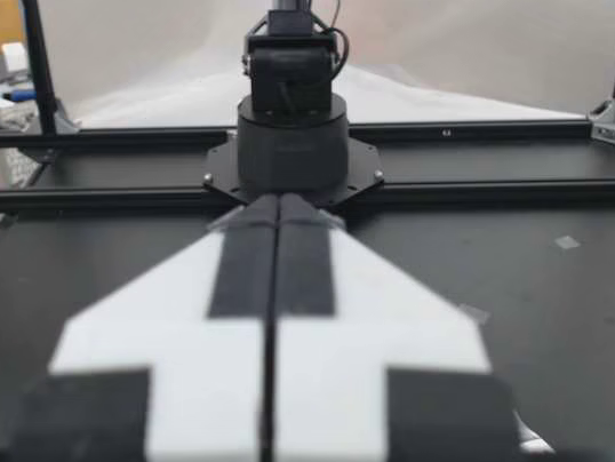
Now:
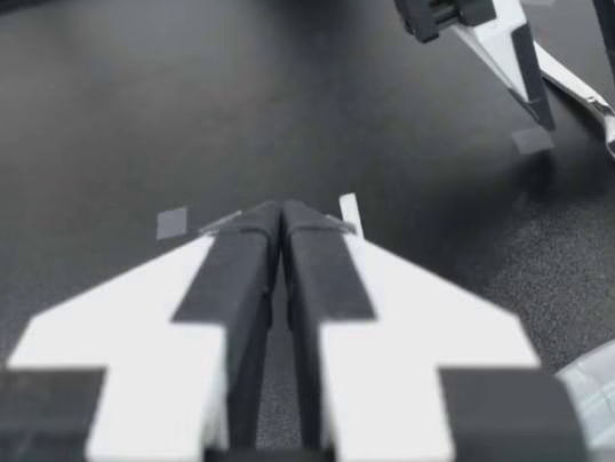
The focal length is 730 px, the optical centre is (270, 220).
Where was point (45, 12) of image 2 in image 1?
[77, 228]
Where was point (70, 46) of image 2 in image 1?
[93, 261]
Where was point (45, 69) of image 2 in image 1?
[68, 274]
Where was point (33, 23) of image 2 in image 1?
[65, 235]
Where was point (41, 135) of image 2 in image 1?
[55, 328]
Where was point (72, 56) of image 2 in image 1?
[94, 270]
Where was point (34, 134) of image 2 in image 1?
[49, 326]
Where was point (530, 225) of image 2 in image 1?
out of view
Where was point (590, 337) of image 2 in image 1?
out of view
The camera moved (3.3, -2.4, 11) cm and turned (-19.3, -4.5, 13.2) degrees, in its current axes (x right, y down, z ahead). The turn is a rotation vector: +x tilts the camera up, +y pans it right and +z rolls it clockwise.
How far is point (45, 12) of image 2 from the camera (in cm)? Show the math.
Match in image 1: (77, 228)
Lens distortion: small
Corrected for the turn = (77, 228) rotated by (19.3, 4.5, -13.2) degrees = (108, 18)
Disparity in x = 108 − 45 = 63 px
Pixels from centre = 108 − 270 = -162 px
Depth = (focal length × move right − pixels from centre × move ahead) ÷ disparity = (730 × 3.3 − (-162) × 11) ÷ 63 = (2409 − (-1782)) ÷ 63 = 4191 ÷ 63 = 66.5 cm
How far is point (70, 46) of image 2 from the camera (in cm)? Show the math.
Match in image 1: (93, 261)
Lens distortion: small
Corrected for the turn = (93, 261) rotated by (19.3, 4.5, -13.2) degrees = (134, 47)
Disparity in x = 134 − 70 = 64 px
Pixels from centre = 134 − 270 = -136 px
Depth = (focal length × move right − pixels from centre × move ahead) ÷ disparity = (730 × 3.3 − (-136) × 11) ÷ 64 = (2409 − (-1496)) ÷ 64 = 3905 ÷ 64 = 61.0 cm
